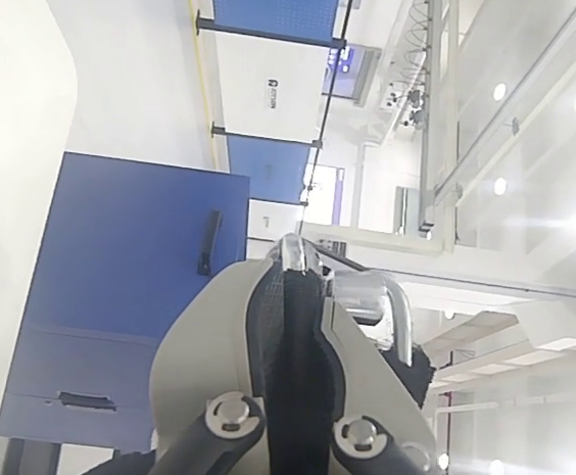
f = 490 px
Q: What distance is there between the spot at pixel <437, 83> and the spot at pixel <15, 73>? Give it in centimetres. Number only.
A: 661.9
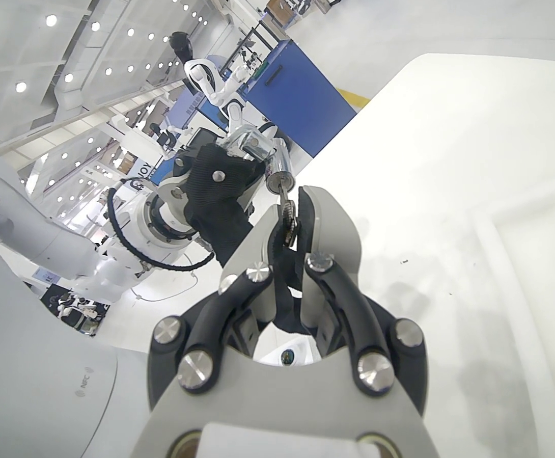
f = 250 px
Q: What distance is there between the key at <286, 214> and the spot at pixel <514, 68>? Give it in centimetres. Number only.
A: 54.3
